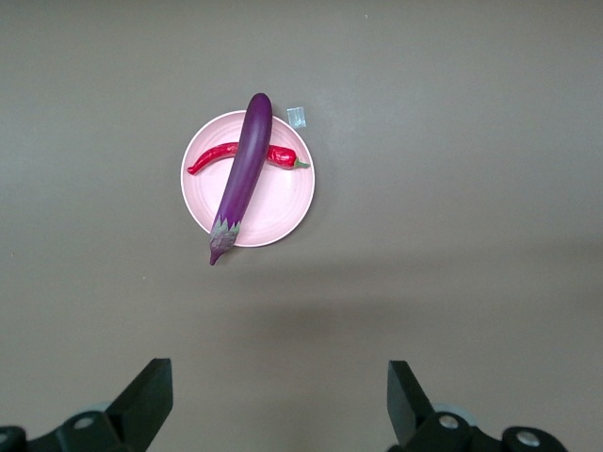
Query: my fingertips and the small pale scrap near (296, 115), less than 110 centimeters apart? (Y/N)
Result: Y
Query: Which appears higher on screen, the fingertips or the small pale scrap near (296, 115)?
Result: the small pale scrap near (296, 115)
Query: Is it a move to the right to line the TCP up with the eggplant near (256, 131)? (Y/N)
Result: N
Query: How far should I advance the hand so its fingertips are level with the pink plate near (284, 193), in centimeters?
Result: about 39.5 centimeters
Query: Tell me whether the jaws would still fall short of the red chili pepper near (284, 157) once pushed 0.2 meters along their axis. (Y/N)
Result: Y
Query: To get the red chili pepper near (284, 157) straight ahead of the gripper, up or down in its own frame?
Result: up
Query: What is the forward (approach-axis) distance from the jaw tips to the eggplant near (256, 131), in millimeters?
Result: about 342 millimeters
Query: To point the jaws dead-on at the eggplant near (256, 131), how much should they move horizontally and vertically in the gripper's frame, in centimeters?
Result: left: 5.4 centimeters, up: 16.6 centimeters
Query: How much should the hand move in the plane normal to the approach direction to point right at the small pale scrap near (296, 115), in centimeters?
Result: left: 0.2 centimeters, up: 19.9 centimeters
